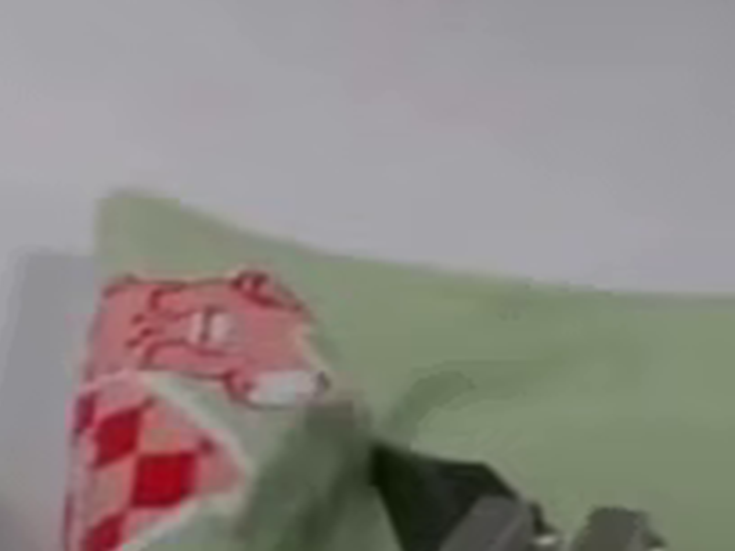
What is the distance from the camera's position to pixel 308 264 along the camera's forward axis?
0.342m

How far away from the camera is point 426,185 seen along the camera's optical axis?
15.48 inches

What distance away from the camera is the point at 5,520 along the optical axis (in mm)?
241

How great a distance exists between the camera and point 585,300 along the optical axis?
1.186ft

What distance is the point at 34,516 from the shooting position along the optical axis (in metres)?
0.244

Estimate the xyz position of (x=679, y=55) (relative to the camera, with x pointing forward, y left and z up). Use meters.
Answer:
(0.523, -0.123, 0.091)

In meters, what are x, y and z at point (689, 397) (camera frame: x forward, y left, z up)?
(0.342, -0.081, -0.031)

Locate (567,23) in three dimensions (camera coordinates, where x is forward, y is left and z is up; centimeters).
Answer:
(52.4, -8.1, 10.7)

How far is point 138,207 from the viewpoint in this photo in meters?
0.339

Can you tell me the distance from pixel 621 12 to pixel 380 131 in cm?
18.4

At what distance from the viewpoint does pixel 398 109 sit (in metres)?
0.428

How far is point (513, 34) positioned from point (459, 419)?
23.4 cm

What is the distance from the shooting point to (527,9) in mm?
526

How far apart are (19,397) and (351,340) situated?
0.310 feet

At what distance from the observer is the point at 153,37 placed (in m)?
0.423
